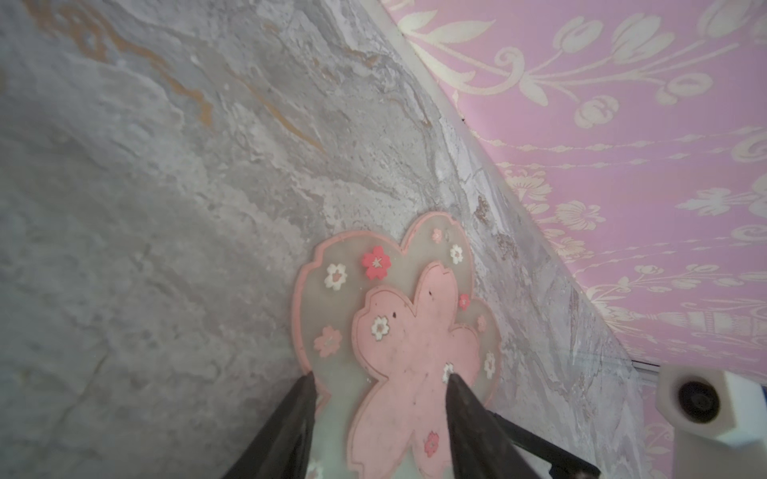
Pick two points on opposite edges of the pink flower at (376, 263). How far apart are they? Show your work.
True size ≈ 1.3 cm
Edge pixels: (369, 253), (385, 276)
Apparent size = √((385 - 369)² + (276 - 253)²) = 28 px
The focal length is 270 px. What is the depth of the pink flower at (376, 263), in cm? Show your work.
Depth = focal length · true size / apparent size = 270 · 1.3 / 28 = 12.5 cm
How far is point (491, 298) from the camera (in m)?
0.19
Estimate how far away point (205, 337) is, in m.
0.08
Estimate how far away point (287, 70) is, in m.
0.10
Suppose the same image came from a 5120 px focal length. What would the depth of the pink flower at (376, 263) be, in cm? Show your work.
Depth = focal length · true size / apparent size = 5120 · 1.3 / 28 = 237.7 cm
